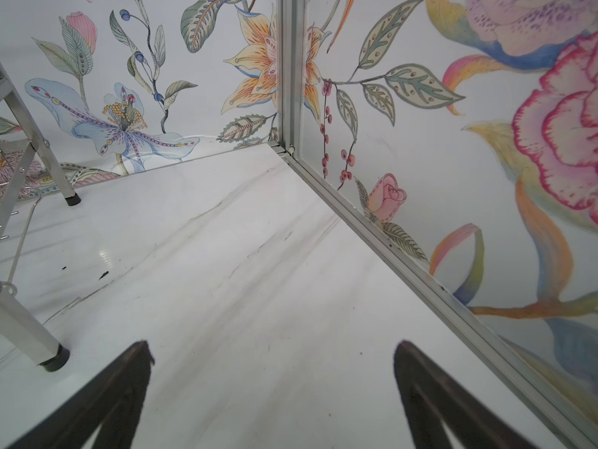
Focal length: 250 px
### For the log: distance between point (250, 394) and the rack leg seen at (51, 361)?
Close to 15.0 cm.

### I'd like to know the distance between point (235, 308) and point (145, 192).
Close to 23.5 cm.

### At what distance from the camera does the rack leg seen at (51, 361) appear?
It's 16.9 cm away.

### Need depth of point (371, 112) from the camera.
Point (371, 112) sits about 32.7 cm away.

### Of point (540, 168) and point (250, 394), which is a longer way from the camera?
Point (540, 168).

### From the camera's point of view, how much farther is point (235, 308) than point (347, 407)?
by 4.4 cm

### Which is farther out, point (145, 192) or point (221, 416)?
I'd go with point (145, 192).

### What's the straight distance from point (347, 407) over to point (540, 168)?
About 21.2 cm, straight-line.

